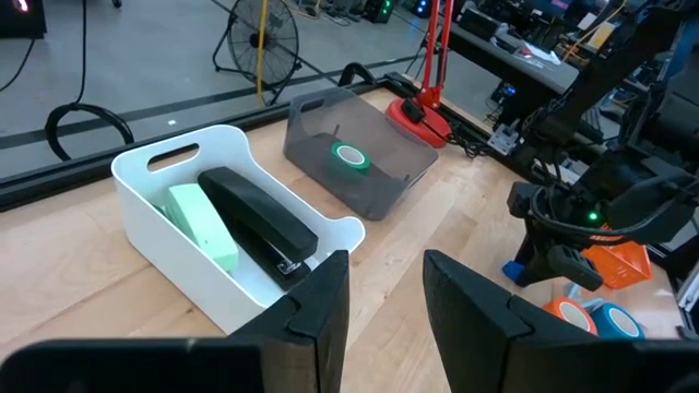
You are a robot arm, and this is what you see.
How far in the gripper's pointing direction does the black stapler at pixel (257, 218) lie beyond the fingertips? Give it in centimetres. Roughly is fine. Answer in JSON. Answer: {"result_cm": 21}
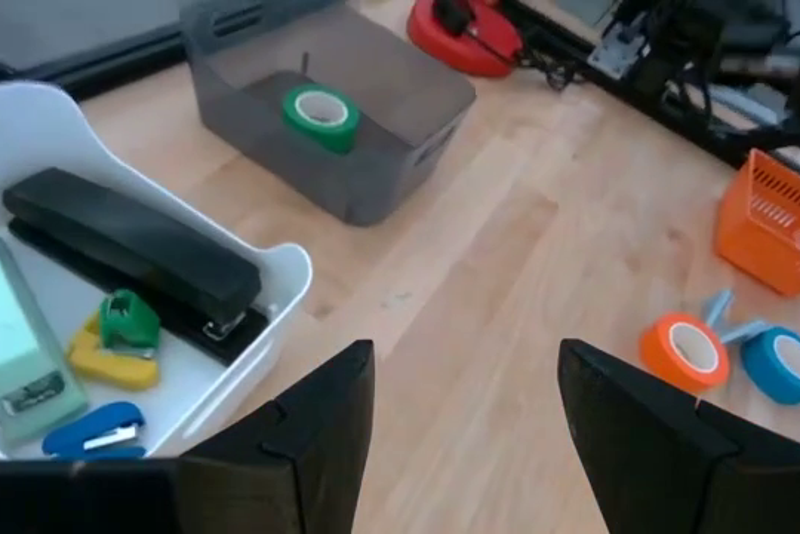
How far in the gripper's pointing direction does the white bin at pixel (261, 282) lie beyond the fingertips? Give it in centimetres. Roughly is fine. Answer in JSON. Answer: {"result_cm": 14}
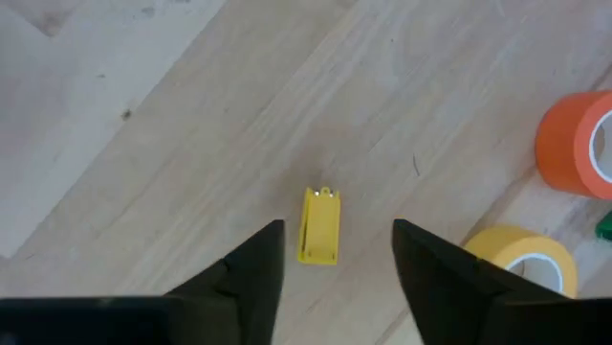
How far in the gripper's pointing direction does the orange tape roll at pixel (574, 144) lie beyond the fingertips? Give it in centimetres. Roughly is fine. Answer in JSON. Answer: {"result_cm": 6}
